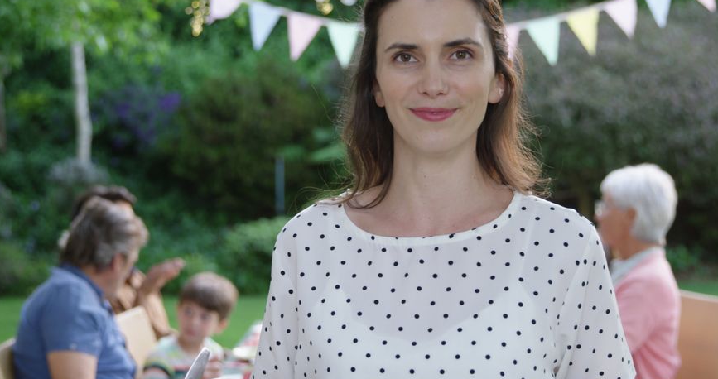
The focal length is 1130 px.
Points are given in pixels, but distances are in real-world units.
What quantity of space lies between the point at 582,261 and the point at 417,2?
1.49 feet

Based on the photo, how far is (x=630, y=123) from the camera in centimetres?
1254

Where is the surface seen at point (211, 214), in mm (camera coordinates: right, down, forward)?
(-2039, 350, 15662)

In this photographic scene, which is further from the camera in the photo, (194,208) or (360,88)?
(194,208)

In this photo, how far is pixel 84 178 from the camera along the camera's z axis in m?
13.9

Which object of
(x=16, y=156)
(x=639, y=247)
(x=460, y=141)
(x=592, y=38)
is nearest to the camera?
(x=460, y=141)

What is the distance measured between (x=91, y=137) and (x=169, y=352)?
41.7ft

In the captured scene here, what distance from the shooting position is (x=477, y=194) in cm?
176

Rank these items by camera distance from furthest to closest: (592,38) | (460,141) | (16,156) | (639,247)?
(16,156), (592,38), (639,247), (460,141)

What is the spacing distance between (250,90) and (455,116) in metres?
13.4

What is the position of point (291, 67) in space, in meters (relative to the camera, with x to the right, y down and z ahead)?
(-0.92, -1.66, 15.34)

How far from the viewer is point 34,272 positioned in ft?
41.6

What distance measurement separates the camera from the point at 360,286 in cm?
168

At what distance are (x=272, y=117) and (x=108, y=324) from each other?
1159 cm

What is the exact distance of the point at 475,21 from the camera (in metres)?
1.67

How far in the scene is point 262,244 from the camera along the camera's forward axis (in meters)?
12.8

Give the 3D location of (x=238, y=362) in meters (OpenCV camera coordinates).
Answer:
(-0.42, 0.61, 3.96)

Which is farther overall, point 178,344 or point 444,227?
point 178,344

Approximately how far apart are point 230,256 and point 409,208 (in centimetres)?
1122

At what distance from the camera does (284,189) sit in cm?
1505

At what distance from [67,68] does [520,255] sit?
15387mm

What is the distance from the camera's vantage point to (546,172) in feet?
41.6

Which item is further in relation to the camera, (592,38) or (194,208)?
(194,208)
